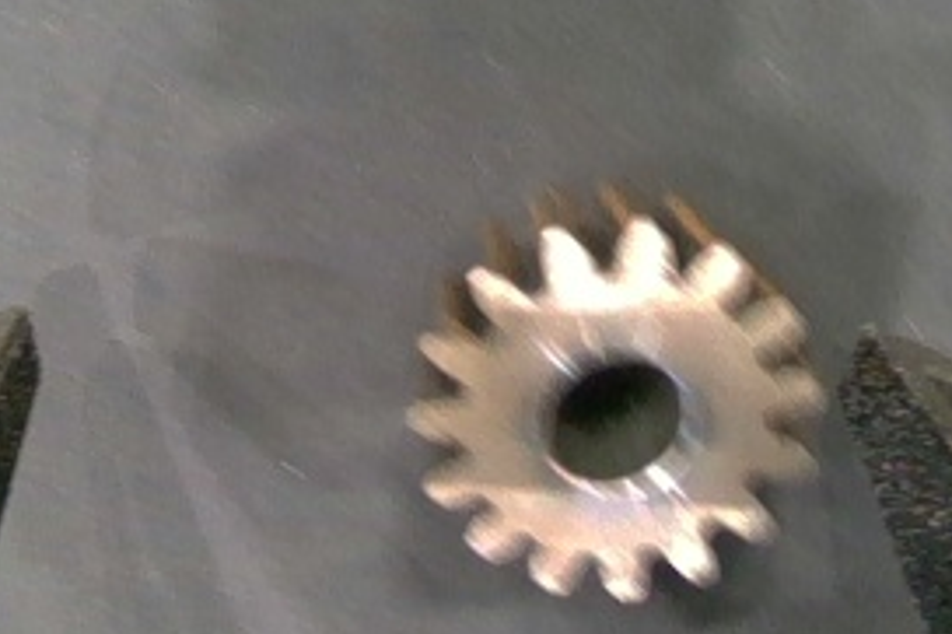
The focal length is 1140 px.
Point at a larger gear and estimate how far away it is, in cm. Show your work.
Pixel: (621, 418)
Endpoints: (475, 549), (752, 271)
Size in the image = √((752 − 475)² + (549 − 271)²) = 392 px
Real size ≈ 4.1 cm
Distance = focal length × real size / size in the image = 1140 × 4.1 / 392 = 11.9 cm
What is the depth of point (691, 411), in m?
0.117
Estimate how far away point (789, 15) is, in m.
0.127
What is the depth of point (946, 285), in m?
0.137
